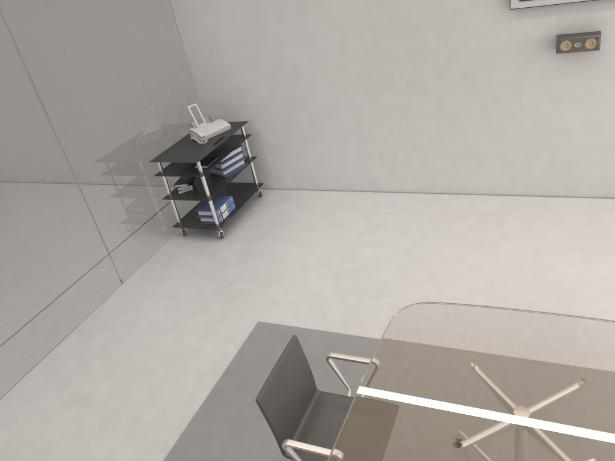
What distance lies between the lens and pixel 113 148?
4.69 meters

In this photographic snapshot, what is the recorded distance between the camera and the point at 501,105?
4571 millimetres

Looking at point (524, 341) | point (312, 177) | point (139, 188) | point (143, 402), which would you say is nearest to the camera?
point (524, 341)

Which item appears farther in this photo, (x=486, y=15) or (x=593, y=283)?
(x=486, y=15)

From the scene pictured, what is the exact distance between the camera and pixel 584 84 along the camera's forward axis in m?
4.24

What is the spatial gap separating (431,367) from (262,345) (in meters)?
1.67

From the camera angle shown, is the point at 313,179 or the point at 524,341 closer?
the point at 524,341

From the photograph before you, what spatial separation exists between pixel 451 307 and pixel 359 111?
2.84 m

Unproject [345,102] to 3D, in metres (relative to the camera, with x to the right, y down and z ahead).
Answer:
(0.36, -1.23, 5.11)

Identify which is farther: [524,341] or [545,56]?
[545,56]

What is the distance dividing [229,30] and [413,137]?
2.06 metres

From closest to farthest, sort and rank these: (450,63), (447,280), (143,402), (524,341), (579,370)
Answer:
1. (579,370)
2. (524,341)
3. (143,402)
4. (447,280)
5. (450,63)

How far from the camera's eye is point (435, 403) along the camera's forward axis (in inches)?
88.3

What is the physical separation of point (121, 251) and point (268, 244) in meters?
1.33

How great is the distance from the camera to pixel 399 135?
16.7 ft

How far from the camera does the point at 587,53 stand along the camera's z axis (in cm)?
411

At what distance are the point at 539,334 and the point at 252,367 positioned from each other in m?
1.93

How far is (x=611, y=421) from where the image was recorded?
2024 mm

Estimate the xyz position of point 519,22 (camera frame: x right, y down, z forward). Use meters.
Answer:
(1.67, -1.63, 4.18)

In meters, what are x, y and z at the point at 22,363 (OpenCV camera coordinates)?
(-2.13, 1.00, 3.99)

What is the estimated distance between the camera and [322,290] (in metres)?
4.25

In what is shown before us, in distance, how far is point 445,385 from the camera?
231 centimetres

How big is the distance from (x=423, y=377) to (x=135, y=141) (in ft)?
11.9
